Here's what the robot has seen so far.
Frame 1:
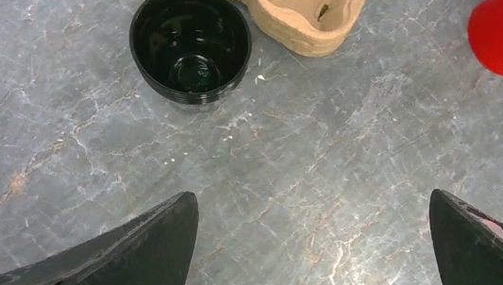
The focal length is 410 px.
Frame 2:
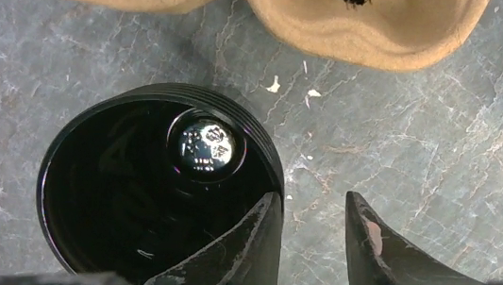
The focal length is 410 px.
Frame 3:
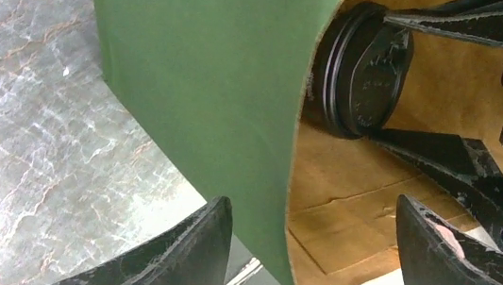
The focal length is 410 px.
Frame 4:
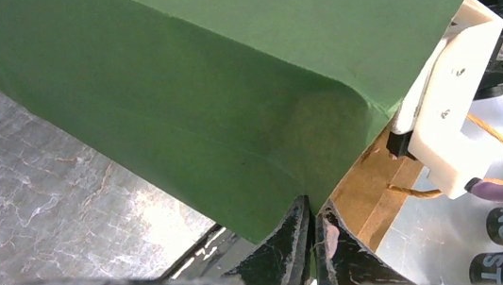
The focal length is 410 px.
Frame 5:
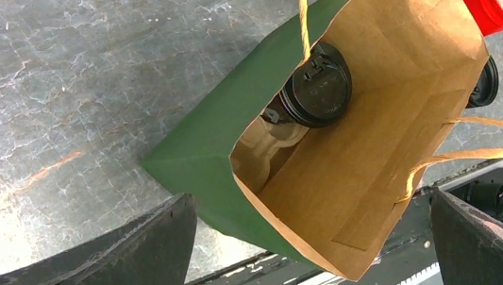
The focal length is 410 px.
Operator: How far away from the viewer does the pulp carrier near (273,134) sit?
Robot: 0.472 metres
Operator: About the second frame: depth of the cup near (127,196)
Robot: 0.203 metres
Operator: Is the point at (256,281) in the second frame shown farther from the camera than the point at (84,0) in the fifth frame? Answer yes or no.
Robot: No
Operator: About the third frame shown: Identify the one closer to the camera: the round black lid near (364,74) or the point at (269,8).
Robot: The point at (269,8)
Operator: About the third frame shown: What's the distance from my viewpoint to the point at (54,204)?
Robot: 0.332 metres
